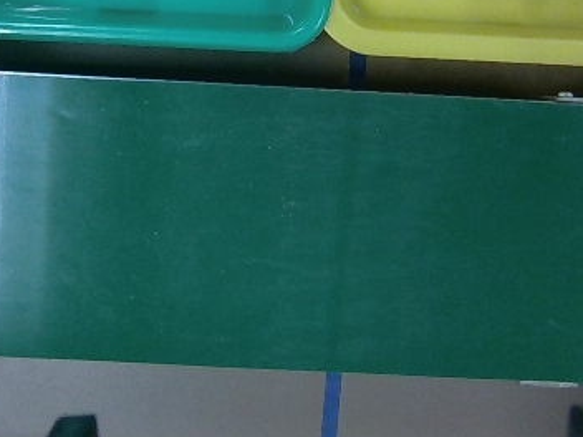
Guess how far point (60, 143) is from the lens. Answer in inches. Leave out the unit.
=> 15.3
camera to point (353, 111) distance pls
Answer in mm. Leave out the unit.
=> 391
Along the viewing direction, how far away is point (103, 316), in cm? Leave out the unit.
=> 40.6
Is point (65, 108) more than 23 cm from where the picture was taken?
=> yep
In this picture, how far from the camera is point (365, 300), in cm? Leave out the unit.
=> 41.2
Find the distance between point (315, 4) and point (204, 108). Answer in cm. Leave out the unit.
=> 9.0
